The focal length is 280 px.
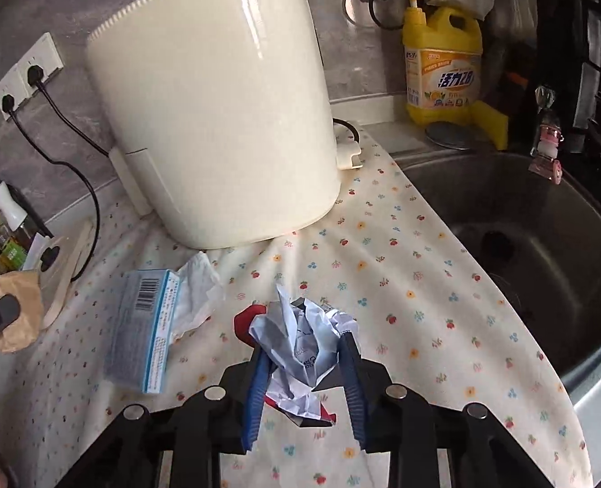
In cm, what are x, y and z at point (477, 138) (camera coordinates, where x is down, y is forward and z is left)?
(-17.5, 35.2, -27.9)

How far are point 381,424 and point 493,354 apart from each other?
14.2 cm

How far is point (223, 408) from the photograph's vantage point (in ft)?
0.222

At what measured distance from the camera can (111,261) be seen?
12.37 inches

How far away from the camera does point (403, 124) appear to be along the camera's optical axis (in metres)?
0.419

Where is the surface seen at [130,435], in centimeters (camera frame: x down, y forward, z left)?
(4.7, 4.7, 4.4)

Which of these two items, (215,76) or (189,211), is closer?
(215,76)

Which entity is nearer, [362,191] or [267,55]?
[267,55]

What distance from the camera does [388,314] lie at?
193mm

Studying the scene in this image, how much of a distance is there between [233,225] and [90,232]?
1.066 ft

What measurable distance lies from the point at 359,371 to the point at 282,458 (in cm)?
11.3

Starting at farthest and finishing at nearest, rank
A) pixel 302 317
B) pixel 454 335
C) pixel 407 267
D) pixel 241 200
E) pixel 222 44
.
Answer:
pixel 241 200, pixel 407 267, pixel 454 335, pixel 222 44, pixel 302 317

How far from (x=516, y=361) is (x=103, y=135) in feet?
1.979

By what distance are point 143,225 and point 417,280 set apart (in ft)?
1.155

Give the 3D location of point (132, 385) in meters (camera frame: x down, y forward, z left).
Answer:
(0.107, 0.166, 0.133)

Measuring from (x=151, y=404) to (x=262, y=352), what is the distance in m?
0.165

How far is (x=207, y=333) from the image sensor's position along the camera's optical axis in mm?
213

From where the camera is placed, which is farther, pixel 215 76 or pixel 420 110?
pixel 420 110

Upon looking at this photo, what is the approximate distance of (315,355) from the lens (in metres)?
0.088

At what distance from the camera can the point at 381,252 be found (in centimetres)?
23.1

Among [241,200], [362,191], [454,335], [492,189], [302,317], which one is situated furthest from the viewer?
[492,189]

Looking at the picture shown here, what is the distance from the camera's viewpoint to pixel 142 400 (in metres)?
0.178

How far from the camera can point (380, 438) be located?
2.25 inches
